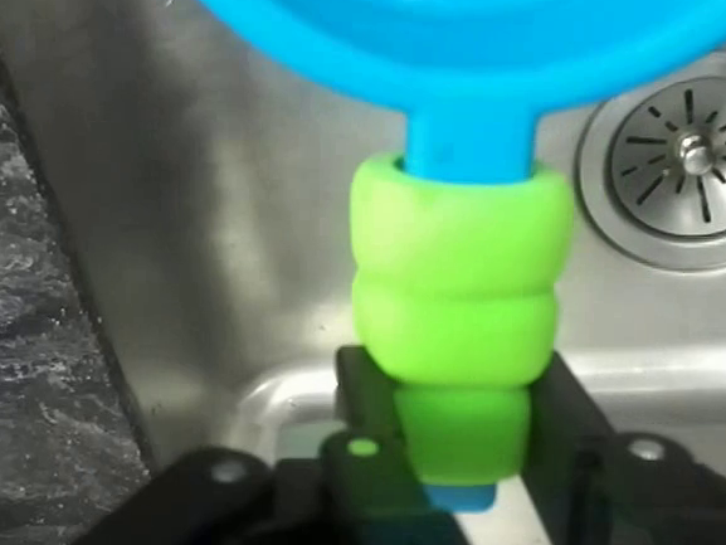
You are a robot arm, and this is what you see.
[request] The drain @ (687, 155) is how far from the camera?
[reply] 0.475 metres.
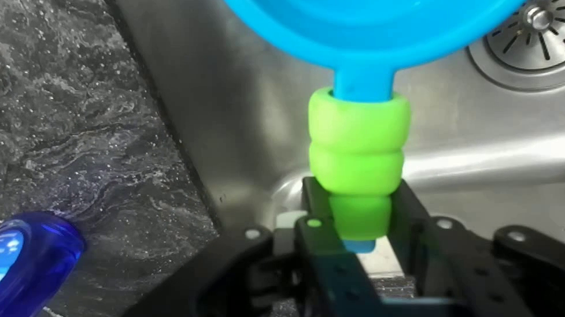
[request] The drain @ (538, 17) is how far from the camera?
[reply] 0.342 metres.
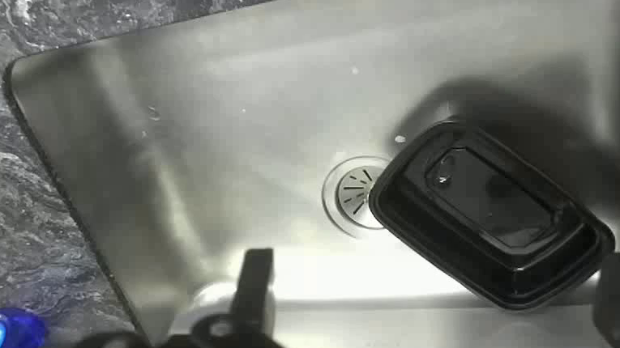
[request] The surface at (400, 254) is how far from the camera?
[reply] 0.694 metres.
